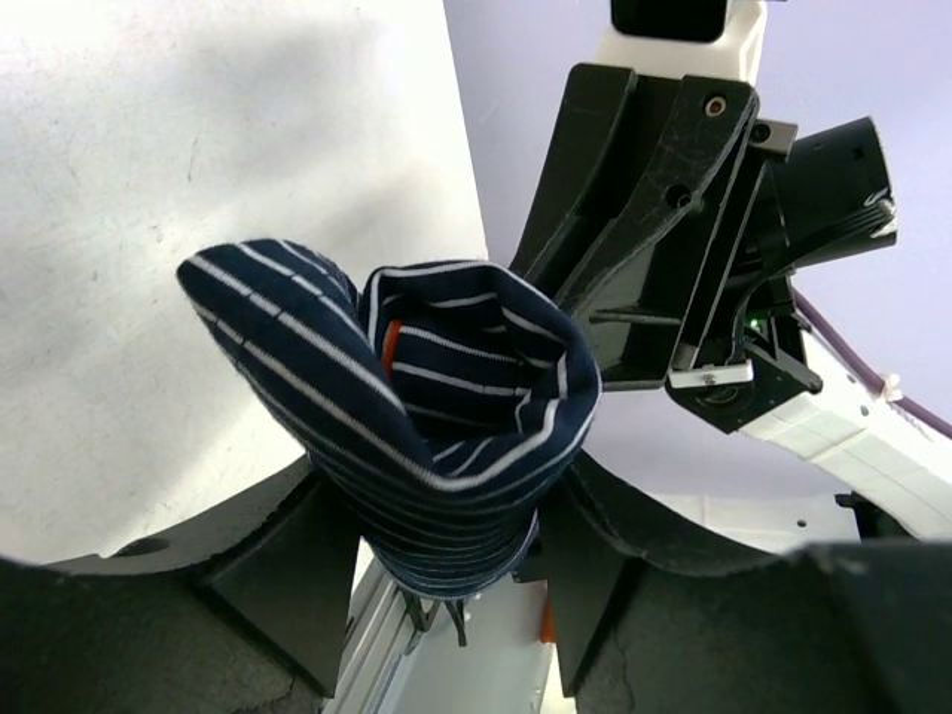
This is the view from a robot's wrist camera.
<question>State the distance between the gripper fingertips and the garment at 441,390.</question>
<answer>roughly 3.2 centimetres</answer>
